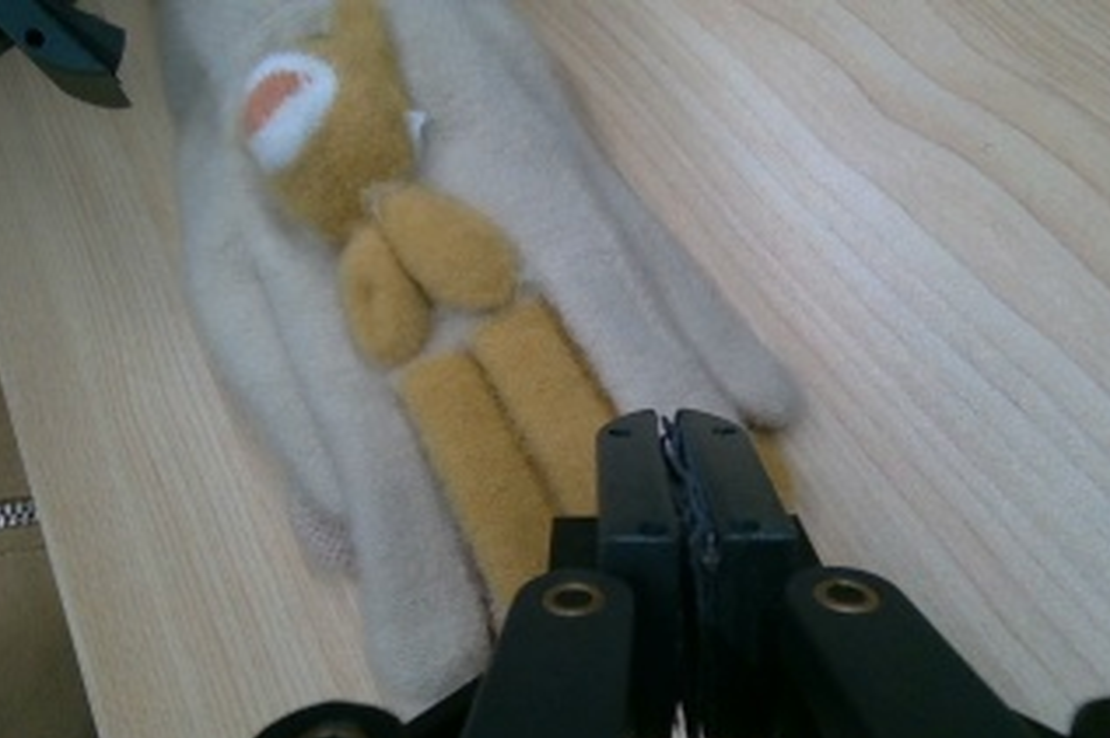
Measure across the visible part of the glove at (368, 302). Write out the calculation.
Physical size ≈ 10.2 cm
Edges: (240, 400), (586, 138)
Size in pixels = √((586 - 240)² + (400 - 138)²) = 434 px
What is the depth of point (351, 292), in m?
0.15
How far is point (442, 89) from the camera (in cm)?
15.8
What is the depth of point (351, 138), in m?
0.14
